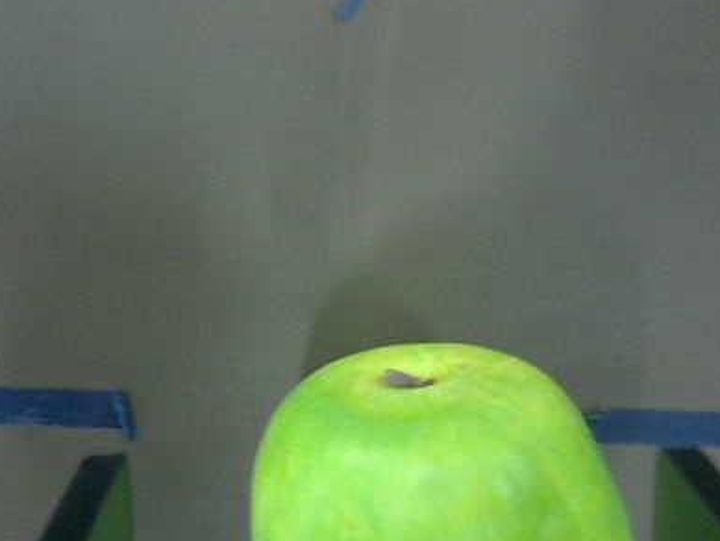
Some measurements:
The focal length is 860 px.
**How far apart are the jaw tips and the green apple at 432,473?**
0.009 m.

